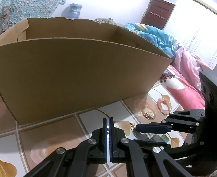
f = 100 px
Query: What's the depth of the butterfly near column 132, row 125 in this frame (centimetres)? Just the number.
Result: 16.3
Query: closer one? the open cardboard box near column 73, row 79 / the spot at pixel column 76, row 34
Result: open cardboard box near column 73, row 79
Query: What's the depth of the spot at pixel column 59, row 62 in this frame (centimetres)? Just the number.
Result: 7.3
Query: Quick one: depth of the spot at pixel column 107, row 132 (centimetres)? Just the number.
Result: 9.6
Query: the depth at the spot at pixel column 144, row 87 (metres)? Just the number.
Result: 0.217
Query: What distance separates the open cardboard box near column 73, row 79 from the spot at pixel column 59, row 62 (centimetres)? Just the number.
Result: 2.5
